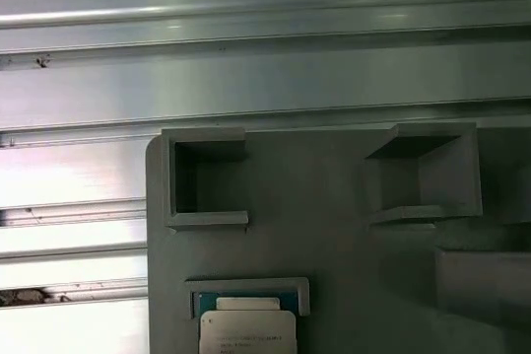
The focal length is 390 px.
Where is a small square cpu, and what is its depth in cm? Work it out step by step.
Position in the image: (247, 345)
Edges: (200, 353), (297, 350)
Size in pixels = √((297 - 200)² + (353 - 350)²) = 97 px
Actual size ≈ 4.3 cm
Depth = focal length × actual size / size in pixels = 390 × 4.3 / 97 = 17.3 cm
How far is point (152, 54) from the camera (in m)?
0.200
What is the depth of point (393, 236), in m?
0.191
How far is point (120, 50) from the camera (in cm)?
20.0
